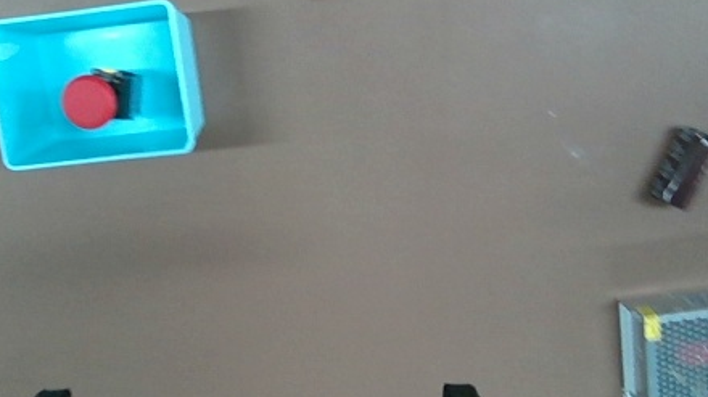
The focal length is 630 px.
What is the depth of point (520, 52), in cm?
48.9
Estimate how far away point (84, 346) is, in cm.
56.6
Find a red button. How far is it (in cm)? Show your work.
Pixel: (90, 98)
Edges: (63, 101), (116, 101)
Size in the image = 116 - 63 = 53 px
Actual size: about 3.8 cm
Depth = focal length * actual size / size in the image = 630 * 3.8 / 53 = 45.2 cm
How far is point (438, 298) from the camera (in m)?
0.537
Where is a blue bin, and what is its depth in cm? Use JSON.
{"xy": [32, 55], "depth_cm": 50.3}
